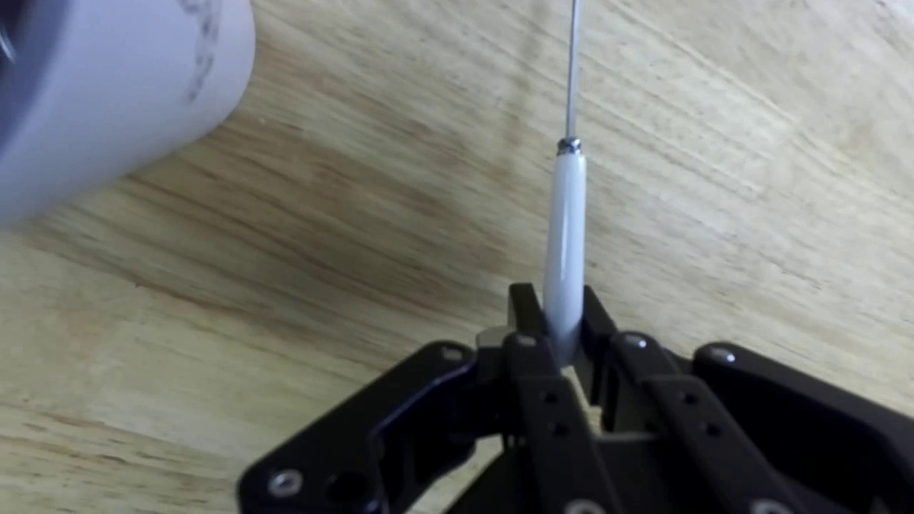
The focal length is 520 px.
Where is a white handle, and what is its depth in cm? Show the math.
Location: (563, 288)
Opposite edges: (546, 258), (583, 259)
Apparent span = √((583 − 546)² + (259 − 258)²) = 37 px
Actual span ≈ 1.1 cm
Depth = focal length × actual span ÷ apparent span = 520 × 1.1 ÷ 37 = 15.5 cm
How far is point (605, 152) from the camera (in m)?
0.19
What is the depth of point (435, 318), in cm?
19.2
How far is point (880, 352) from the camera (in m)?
0.24
